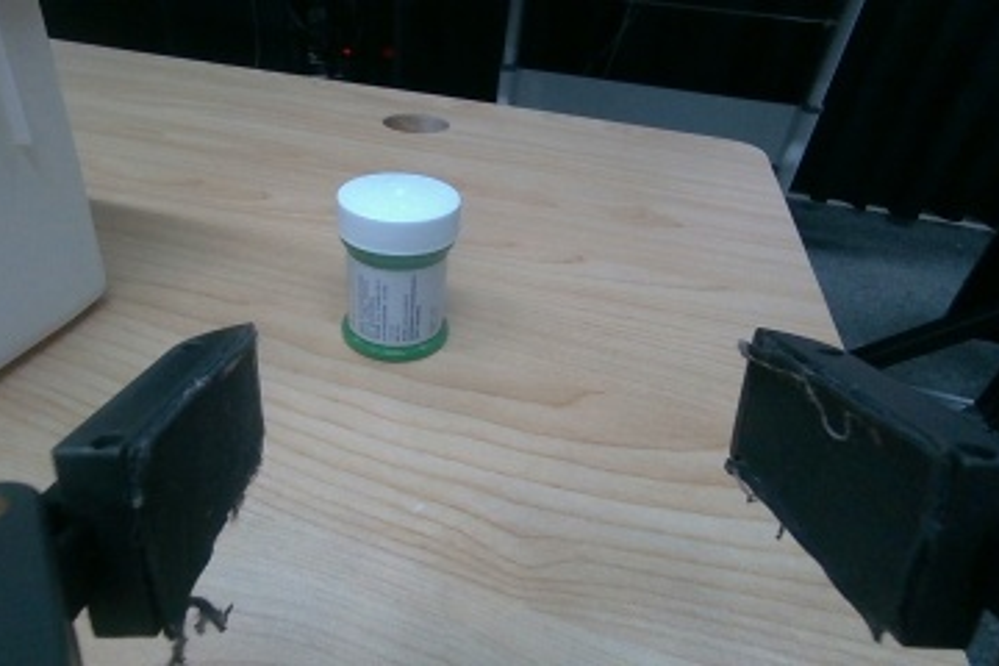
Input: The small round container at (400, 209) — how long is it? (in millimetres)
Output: 65
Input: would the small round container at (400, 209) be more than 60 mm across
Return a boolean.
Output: False
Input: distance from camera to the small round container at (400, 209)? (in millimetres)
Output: 194
